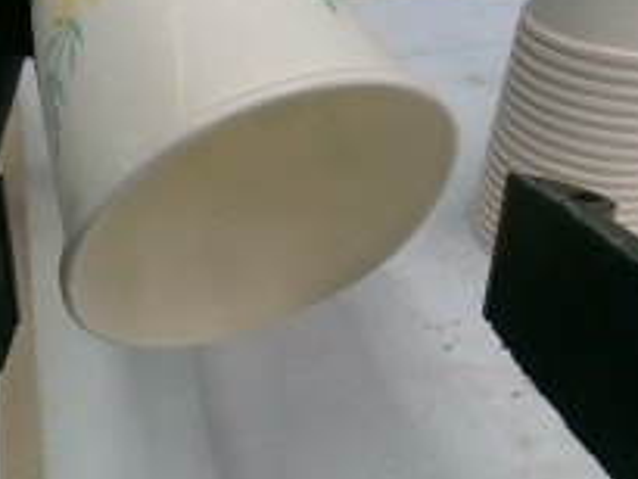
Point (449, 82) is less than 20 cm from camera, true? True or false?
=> False
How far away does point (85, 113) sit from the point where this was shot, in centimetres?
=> 9.5
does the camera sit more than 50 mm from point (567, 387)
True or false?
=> True
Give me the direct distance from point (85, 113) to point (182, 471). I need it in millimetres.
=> 137
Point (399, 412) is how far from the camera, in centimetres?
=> 22.5
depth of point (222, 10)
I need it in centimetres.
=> 9.4
